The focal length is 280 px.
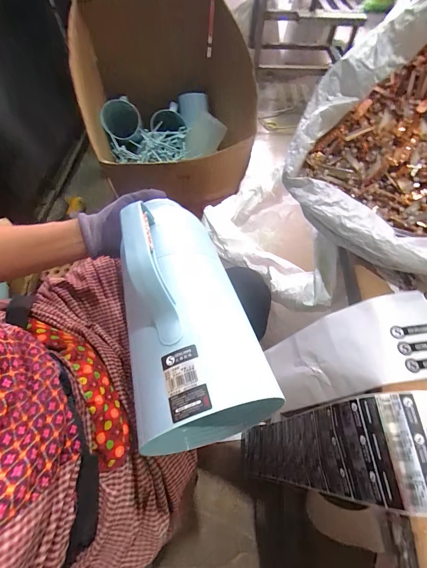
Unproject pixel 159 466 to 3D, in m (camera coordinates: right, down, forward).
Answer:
(-0.073, 0.245, 0.371)

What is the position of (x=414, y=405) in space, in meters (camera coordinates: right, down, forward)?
(0.205, 0.124, 0.282)

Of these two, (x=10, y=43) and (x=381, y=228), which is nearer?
(x=381, y=228)

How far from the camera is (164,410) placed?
22.1cm

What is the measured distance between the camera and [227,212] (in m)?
0.651

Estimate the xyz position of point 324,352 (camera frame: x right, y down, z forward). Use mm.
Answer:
(145, 89, 363)

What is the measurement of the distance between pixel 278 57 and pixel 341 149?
210.8cm

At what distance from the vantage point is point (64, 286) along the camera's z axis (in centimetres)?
47.3

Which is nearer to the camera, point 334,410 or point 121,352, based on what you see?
point 334,410

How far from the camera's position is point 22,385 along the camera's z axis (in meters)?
0.295

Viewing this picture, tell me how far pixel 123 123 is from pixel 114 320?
2.714 feet

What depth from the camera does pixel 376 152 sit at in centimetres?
44.3

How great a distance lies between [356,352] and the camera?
1.094ft

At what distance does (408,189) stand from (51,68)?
4.438ft

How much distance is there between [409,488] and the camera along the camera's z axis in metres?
0.254

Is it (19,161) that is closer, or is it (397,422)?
(397,422)

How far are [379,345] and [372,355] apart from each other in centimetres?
1.5

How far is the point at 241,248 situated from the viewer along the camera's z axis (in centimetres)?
60.2

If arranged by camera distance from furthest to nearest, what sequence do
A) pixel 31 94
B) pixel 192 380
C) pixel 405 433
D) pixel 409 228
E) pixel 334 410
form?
pixel 31 94 → pixel 409 228 → pixel 334 410 → pixel 405 433 → pixel 192 380

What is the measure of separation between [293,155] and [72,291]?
428mm

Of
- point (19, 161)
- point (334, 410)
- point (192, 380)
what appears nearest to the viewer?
point (192, 380)

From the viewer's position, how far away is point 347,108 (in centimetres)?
44.1

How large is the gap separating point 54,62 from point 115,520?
4.796ft
